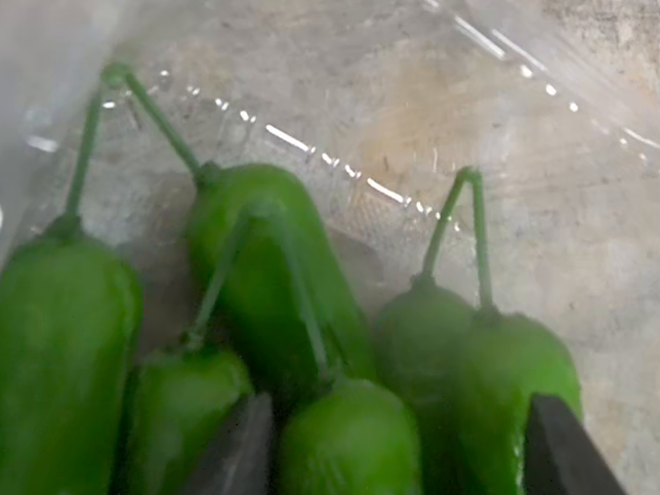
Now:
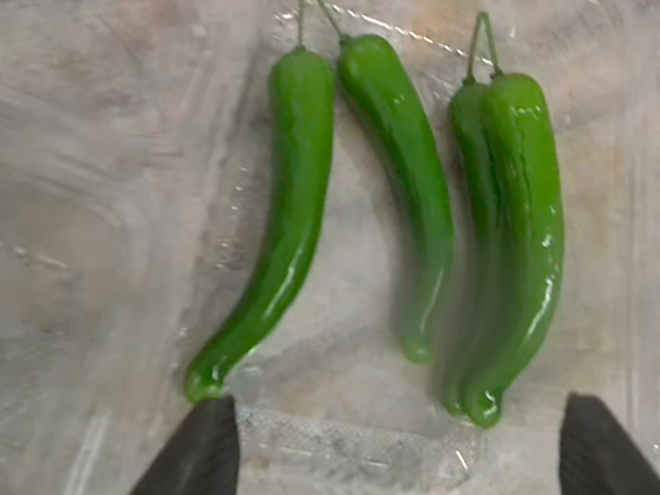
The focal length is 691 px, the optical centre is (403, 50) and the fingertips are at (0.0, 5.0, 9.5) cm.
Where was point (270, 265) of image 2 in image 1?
out of view
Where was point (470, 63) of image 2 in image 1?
[439, 231]
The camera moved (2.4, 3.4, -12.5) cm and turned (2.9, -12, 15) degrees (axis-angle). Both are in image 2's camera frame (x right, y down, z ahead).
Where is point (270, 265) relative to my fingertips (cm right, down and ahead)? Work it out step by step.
Match in image 1: out of view, so can't triangulate
Depth by eye ≈ 20.3 cm
Right of the camera ≈ -3.9 cm
Down from the camera ≈ 5.9 cm
From the fingertips = (right, down, depth) - fingertips = (-3.9, 5.9, 20.3) - (0.0, 5.0, 9.5) = (-3.9, 0.9, 10.8) cm
Between the fingers? no
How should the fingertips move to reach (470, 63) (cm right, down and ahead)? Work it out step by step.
Match in image 1: (439, 231)
Lens distortion: small
With the camera's turn undone = (439, 231) rotated by (-2.9, 12, -15) degrees = (642, 241)
Disparity in y = 241 - 63 = 178 px
Pixels from centre = 241 - 50 = 191 px
Depth = (focal length · move down - pixels from centre · move ahead) / disparity = (691 · 3.4 - 191 · (-12.5)) / 178 = (2349.4 - (-2387.5)) / 178 = 4736.9 / 178 = 26.6 cm
Right of the camera = (x - centre x) · depth / focal length = (470 - 403) · 26.6 / 691 = 2.6 cm
Down from the camera = (y - centre y) · depth / focal length = (63 - 50) · 26.6 / 691 = 0.5 cm
From the fingertips = (right, down, depth) - fingertips = (2.6, 0.5, 26.6) - (0.0, 5.0, 9.5) = (2.6, -4.5, 17.1) cm
Between the fingers? no
